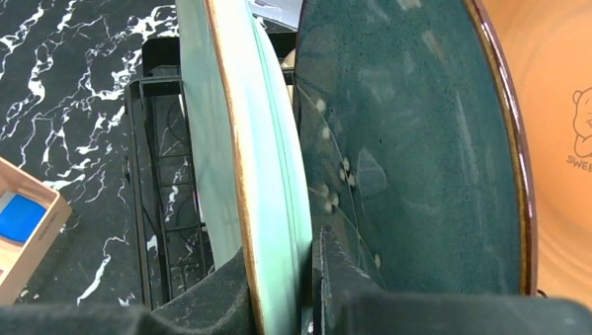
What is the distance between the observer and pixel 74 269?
17.30 inches

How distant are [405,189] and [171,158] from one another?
394 millimetres

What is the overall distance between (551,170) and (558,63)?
60 millimetres

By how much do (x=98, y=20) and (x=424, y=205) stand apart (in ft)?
1.871

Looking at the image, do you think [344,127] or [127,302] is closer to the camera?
[344,127]

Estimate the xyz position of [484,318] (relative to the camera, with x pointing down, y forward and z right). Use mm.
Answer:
(12, 32, 15)

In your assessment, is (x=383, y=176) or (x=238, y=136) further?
(x=383, y=176)

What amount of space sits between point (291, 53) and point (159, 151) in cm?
19.2

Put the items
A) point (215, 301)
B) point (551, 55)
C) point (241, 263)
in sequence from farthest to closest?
point (551, 55), point (241, 263), point (215, 301)

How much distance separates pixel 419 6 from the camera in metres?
0.122

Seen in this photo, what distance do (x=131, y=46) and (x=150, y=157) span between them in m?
0.176

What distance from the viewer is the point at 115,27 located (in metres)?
0.583

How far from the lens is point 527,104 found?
254 mm

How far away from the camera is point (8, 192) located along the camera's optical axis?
1.443 ft

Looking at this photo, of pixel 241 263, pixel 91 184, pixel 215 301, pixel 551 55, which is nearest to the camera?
pixel 215 301

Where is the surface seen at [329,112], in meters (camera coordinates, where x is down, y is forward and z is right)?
(-0.031, 0.243, 0.019)

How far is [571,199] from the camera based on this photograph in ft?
0.748

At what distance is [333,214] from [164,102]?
349 millimetres

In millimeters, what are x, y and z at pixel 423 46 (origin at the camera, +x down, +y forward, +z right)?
(-35, 125, 38)

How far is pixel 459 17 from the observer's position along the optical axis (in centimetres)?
10.3

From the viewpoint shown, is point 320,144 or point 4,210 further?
point 4,210

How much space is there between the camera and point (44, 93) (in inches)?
20.59

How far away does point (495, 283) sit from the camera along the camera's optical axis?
4.14 inches
